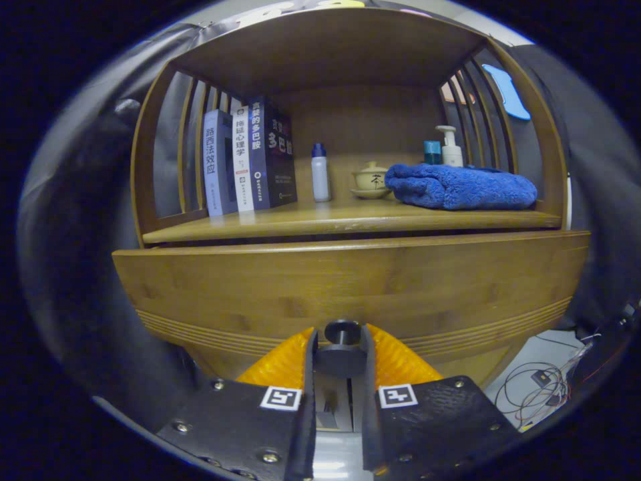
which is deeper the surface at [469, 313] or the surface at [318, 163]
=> Farther: the surface at [318, 163]
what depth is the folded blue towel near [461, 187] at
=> Close to 0.176 meters.
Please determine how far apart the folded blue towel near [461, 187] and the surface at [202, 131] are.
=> It comes to 0.444 meters.
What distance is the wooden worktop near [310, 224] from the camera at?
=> Close to 0.179 meters.
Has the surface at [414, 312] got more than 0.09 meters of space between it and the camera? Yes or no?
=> Yes
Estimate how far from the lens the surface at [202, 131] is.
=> About 0.333 meters.
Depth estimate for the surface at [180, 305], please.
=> Close to 0.179 meters.
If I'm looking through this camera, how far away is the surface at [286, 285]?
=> I'd estimate 0.147 meters.
